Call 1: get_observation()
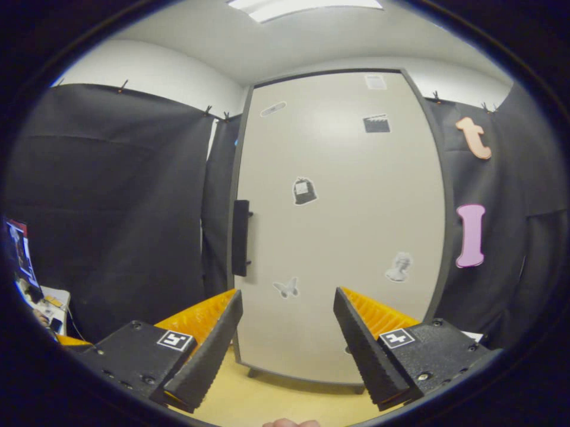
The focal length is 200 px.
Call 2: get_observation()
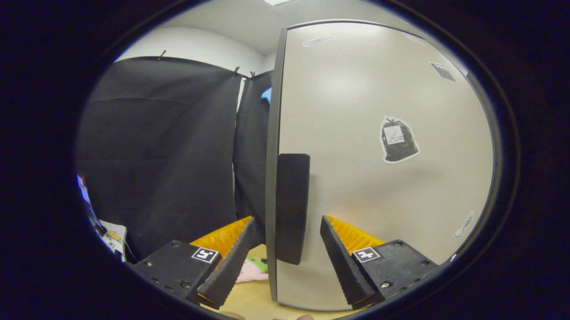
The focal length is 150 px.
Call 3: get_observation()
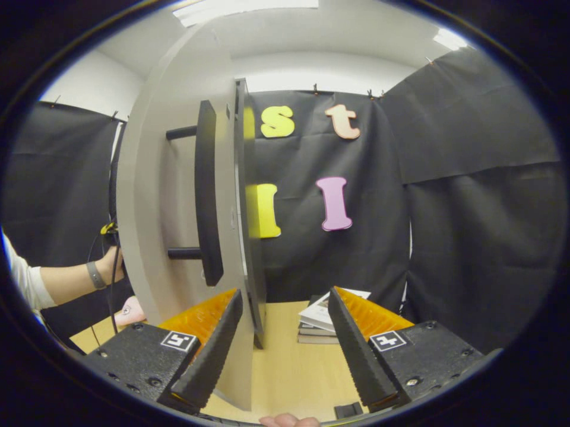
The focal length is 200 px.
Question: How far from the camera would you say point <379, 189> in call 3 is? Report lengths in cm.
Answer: Estimated at 26.5 cm.

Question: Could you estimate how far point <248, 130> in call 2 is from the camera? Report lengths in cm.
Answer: Somewhere near 32.3 cm.

